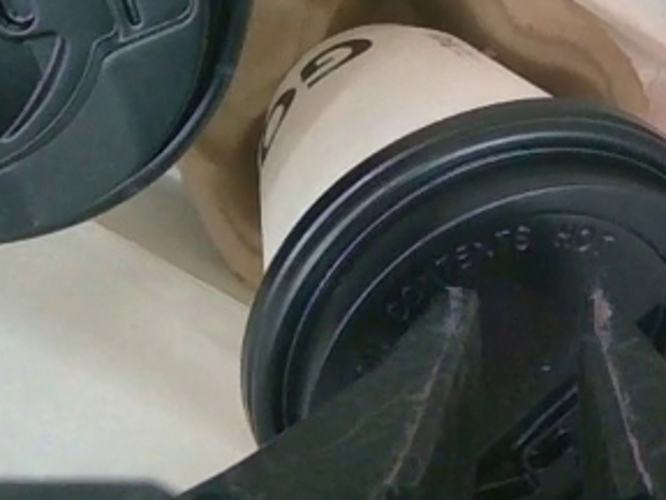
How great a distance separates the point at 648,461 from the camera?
82 mm

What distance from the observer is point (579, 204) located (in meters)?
0.145

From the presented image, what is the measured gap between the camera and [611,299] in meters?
0.153

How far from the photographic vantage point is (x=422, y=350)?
0.119 metres

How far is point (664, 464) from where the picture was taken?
82 mm
